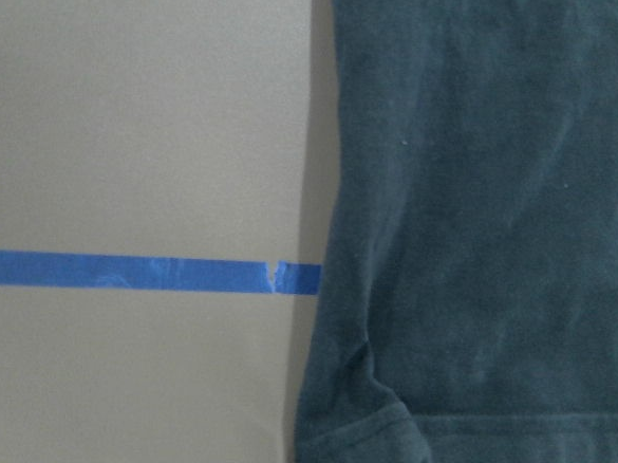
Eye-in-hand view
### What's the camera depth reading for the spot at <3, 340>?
14.1 centimetres

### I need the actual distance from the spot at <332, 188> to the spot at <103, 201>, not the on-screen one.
7.2 centimetres

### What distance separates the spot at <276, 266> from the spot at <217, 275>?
1.9 centimetres

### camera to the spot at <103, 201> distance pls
14.9 centimetres

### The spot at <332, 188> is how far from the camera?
16.5 centimetres

